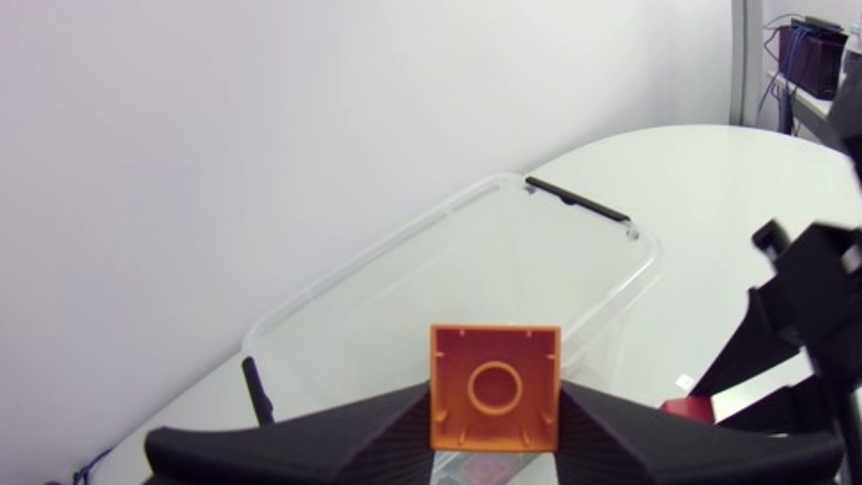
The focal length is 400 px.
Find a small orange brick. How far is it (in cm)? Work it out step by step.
Location: (496, 363)
Edges: (431, 387), (558, 387)
Span in the image = 558 - 431 = 127 px
Physical span: about 3.2 cm
Depth = focal length * physical span / span in the image = 400 * 3.2 / 127 = 10.1 cm
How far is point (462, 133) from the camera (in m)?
0.625
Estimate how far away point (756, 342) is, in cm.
17.4
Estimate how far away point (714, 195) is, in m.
0.575
